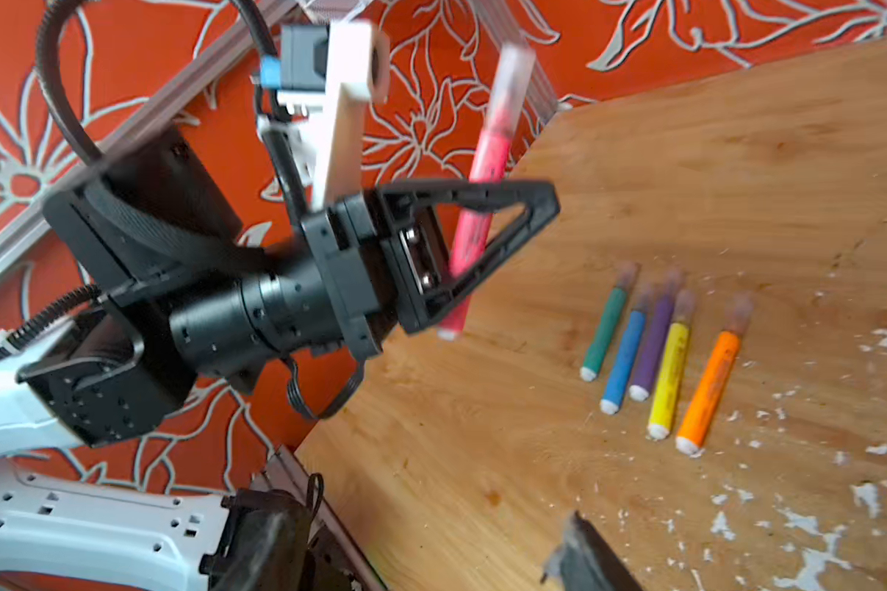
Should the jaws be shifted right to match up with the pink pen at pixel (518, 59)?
yes

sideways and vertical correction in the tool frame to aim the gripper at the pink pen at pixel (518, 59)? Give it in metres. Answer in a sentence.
In the gripper frame, pointing the fingers straight at the pink pen at pixel (518, 59) calls for a shift of 0.043 metres to the right and 0.065 metres up.

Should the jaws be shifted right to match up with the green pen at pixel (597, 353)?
yes

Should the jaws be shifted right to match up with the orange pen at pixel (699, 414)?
yes

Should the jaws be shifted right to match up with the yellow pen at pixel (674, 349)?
yes

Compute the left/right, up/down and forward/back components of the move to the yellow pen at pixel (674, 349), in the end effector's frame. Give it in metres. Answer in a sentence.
Measured from the fingertips in the tool frame, the yellow pen at pixel (674, 349) lies 0.212 metres to the right, 0.159 metres down and 0.275 metres forward.

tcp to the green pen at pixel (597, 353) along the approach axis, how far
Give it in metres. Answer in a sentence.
The gripper's remaining advance to be level with the green pen at pixel (597, 353) is 0.315 metres.

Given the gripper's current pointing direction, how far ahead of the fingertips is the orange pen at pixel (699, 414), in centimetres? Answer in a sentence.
The forward distance from the fingertips along the approach axis to the orange pen at pixel (699, 414) is 21.5 centimetres.

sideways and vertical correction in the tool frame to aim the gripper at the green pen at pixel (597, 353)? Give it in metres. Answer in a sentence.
The in-plane displacement from the gripper axis to the green pen at pixel (597, 353) amounts to 0.165 metres to the right and 0.192 metres down.

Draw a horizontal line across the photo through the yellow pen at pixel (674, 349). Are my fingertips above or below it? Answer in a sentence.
In the photo, the fingertips are below the yellow pen at pixel (674, 349).

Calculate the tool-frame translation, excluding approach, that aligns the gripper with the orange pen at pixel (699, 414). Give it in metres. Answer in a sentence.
In the gripper frame, pointing the fingers straight at the orange pen at pixel (699, 414) calls for a shift of 0.206 metres to the right and 0.170 metres down.

